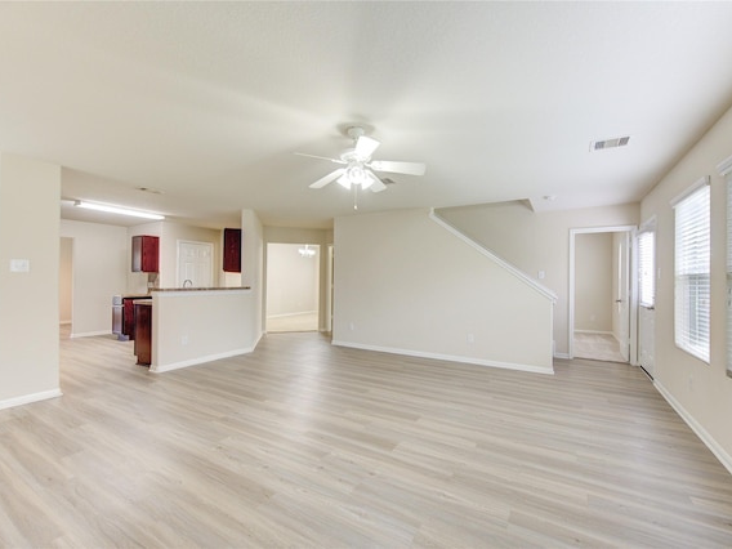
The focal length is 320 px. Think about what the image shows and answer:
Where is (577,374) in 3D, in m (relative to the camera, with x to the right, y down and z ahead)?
(2.86, 1.34, 4.14)

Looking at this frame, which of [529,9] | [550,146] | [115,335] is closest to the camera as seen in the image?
[529,9]

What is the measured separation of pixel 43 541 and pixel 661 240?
18.0ft

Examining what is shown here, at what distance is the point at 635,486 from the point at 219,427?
2968 millimetres

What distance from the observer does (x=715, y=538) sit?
1462 mm

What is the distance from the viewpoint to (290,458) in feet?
7.34

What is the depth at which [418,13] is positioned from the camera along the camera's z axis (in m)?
1.38

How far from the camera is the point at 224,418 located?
2.89 meters

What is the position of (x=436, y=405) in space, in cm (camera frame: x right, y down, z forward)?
(71, 131, 315)

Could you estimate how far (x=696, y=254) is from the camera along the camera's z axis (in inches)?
102

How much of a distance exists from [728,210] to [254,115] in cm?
334

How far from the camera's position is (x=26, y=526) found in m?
1.68

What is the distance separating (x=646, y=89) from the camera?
5.98 ft

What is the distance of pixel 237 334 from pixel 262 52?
15.1 feet

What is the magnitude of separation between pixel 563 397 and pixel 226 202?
207 inches

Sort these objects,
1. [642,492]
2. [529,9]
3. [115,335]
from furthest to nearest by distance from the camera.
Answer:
1. [115,335]
2. [642,492]
3. [529,9]

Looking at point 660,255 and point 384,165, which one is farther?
point 660,255

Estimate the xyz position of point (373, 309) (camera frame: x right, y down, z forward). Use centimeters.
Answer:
(15, 64, 575)

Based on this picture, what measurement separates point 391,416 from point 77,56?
3.19 meters

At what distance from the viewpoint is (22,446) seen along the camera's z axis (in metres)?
2.46

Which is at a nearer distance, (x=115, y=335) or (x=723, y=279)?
(x=723, y=279)

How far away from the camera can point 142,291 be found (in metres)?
7.47

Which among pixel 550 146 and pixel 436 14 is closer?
pixel 436 14
